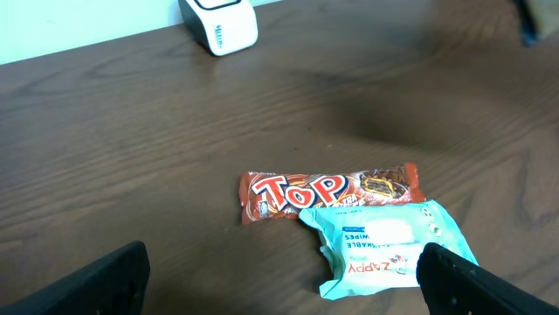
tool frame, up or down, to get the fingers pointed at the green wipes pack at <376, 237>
Down.
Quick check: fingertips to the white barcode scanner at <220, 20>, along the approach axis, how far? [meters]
0.387m.
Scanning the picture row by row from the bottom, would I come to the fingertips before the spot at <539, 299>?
No.
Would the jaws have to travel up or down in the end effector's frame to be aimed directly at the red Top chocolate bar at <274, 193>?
Down.
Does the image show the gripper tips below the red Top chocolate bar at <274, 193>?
Yes.
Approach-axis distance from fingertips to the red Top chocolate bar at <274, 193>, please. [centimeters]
14.6cm.
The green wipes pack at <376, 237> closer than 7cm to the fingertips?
No.
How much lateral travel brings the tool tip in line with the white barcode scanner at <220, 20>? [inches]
Left 3.5in.
